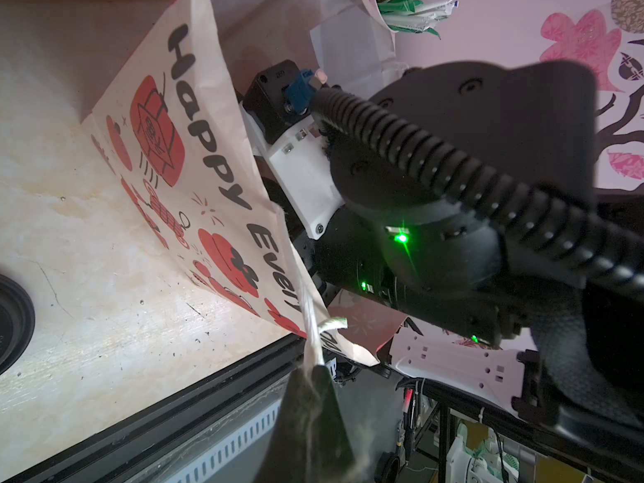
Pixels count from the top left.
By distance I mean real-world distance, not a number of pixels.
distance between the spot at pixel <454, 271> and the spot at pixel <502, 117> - 5 cm
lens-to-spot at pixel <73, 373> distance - 27 cm
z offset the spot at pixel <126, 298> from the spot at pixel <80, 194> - 4 cm
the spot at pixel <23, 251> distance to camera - 23 cm
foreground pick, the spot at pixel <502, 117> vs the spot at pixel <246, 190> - The spot at pixel <502, 117>
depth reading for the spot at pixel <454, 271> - 10 cm
